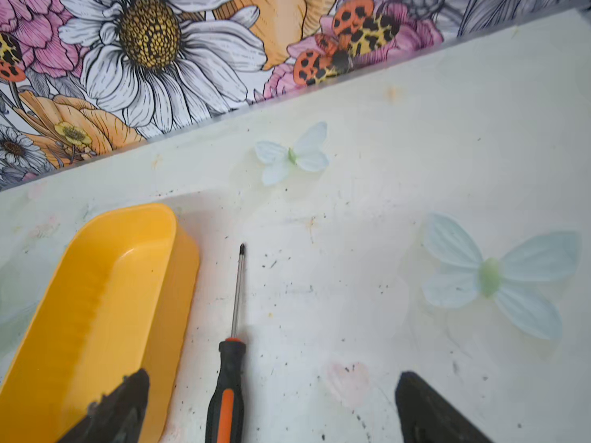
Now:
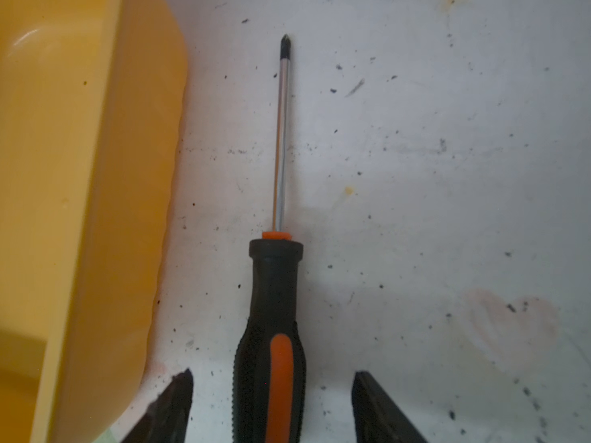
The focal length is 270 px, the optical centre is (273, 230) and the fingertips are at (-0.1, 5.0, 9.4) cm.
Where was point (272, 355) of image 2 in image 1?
[222, 400]
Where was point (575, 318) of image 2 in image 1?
[377, 372]
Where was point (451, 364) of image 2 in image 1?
[321, 405]
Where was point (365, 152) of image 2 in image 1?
[277, 294]
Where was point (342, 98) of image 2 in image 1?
[267, 269]
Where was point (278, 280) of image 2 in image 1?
[231, 361]
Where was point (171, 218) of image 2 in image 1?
[185, 337]
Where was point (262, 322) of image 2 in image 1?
[220, 384]
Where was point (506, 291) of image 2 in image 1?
[344, 361]
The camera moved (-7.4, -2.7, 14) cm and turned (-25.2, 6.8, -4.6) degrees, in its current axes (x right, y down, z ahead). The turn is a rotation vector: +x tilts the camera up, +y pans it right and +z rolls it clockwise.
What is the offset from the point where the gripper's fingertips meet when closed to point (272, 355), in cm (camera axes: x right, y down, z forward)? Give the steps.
Match in image 1: (222, 400)
Lens distortion: small, but non-square pixels can throw off triangulation
Depth by eye ≈ 10.0 cm
Right of the camera ≈ 0.0 cm
Down from the camera ≈ 4.3 cm
Offset = (right, down, depth) − fingertips = (0.0, 4.3, 10.0) − (-0.1, 5.0, 9.4) = (0.1, -0.7, 0.6) cm
Would the fingertips close on that exact spot? maybe
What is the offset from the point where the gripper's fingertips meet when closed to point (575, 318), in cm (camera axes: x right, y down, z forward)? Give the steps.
Match in image 1: (377, 372)
Lens distortion: small
With the camera's turn undone = (377, 372) rotated by (25.2, -6.8, 4.6) degrees = (326, 245)
Shift in x = 326 − 575 = -249 px
Pixels from centre = 326 − 273 = 53 px
Depth = (focal length × move right − pixels from centre × move ahead) / shift = (270 × (-7.4) − 53 × 14) / (-249) = (-1998 − 742) / (-249) = -2740 / (-249) = 11.0 cm
Right of the camera ≈ 12.4 cm
Down from the camera ≈ 3.3 cm
Offset = (right, down, depth) − fingertips = (12.4, 3.3, 11.0) − (-0.1, 5.0, 9.4) = (12.5, -1.7, 1.6) cm
Would the fingertips close on that exact spot? no
